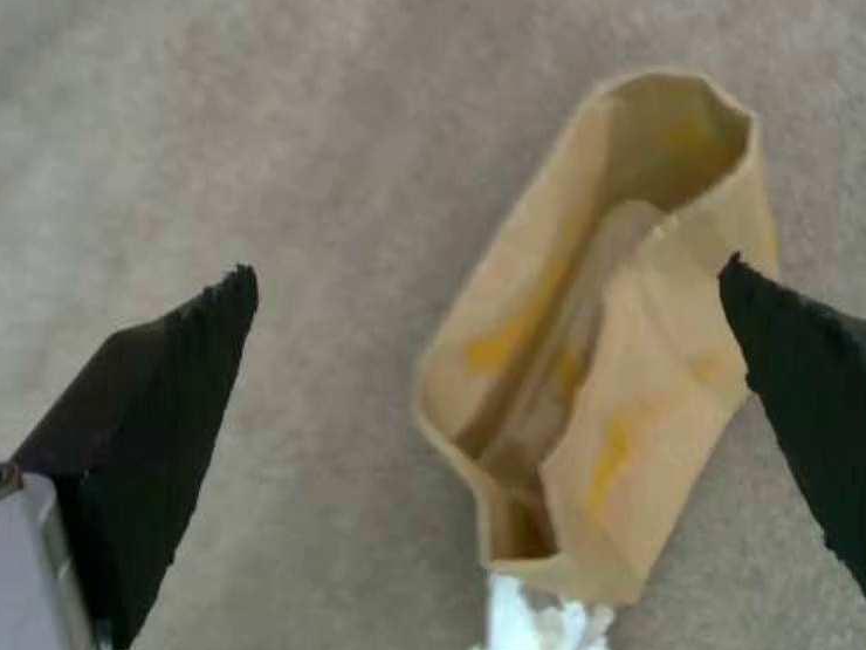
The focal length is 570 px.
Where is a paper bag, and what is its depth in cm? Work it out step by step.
Position in the image: (645, 190)
Edge pixels: (481, 261), (742, 400)
Size in pixels = sqrt((742 - 481)^2 + (400 - 261)^2) = 296 px
Actual size ≈ 13.1 cm
Distance = focal length * actual size / size in pixels = 570 * 13.1 / 296 = 25.2 cm
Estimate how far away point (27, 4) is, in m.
0.477
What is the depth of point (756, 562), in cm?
24.4
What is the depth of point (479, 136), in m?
0.331
